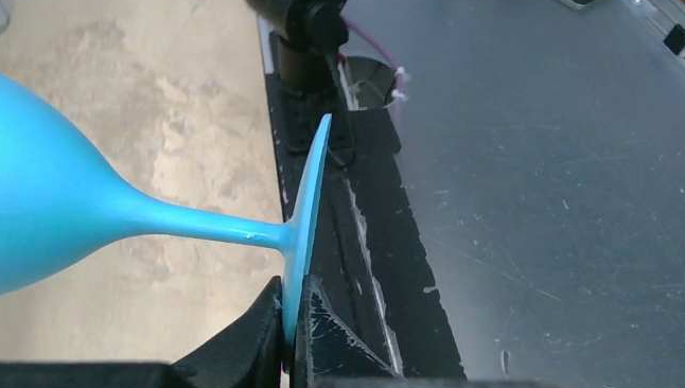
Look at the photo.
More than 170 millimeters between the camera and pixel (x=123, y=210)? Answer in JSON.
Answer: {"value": false}
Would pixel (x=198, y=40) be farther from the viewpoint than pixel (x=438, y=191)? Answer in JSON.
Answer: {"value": true}
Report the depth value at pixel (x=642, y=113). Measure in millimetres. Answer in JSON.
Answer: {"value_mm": 517}
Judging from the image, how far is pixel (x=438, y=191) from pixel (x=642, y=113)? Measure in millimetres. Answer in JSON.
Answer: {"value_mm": 271}
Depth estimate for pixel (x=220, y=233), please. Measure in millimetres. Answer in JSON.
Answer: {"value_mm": 129}
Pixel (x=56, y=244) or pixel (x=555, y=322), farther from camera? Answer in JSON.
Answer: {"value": "pixel (x=555, y=322)"}
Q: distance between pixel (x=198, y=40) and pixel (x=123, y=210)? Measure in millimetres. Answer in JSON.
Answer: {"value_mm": 484}
